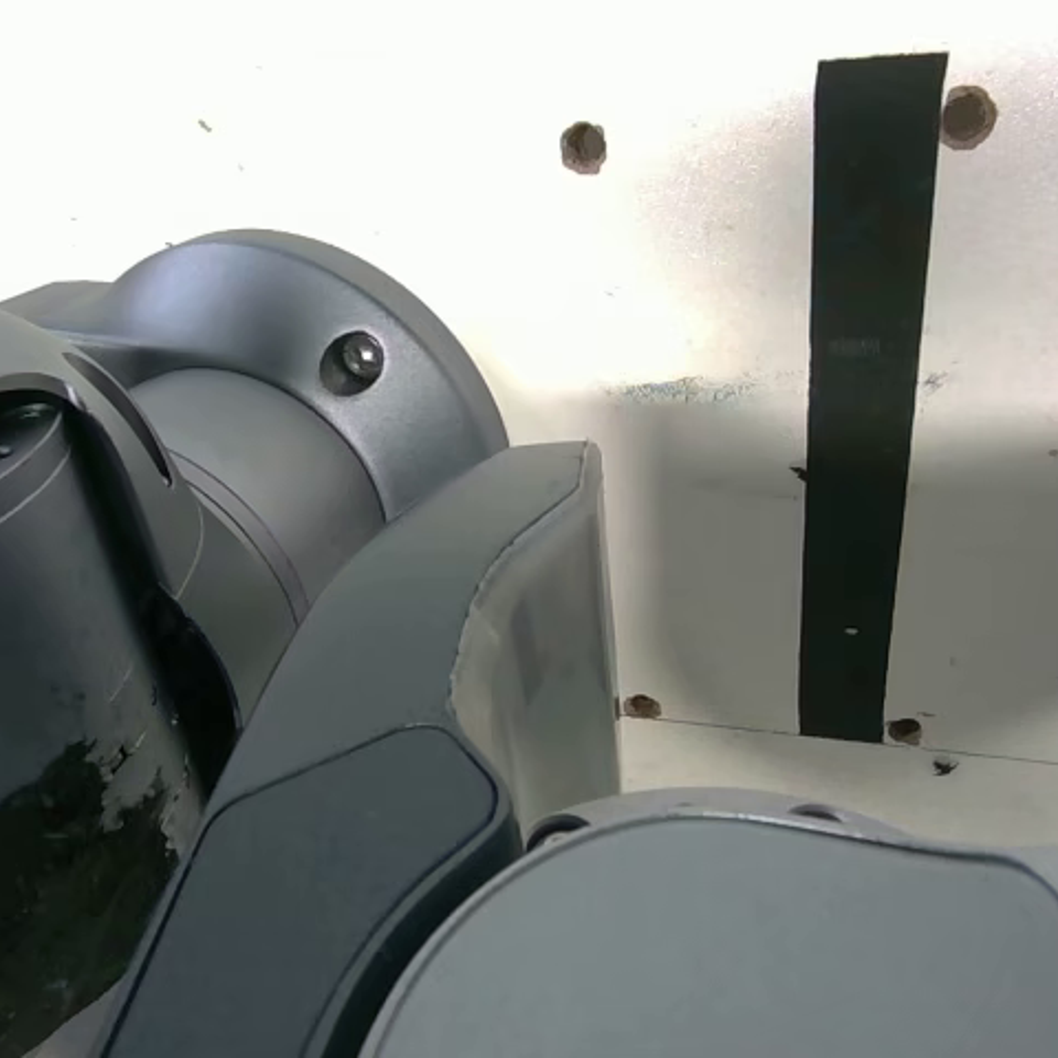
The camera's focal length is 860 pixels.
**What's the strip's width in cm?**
Approximately 1.9 cm.

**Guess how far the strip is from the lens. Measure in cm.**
Approximately 16.5 cm.

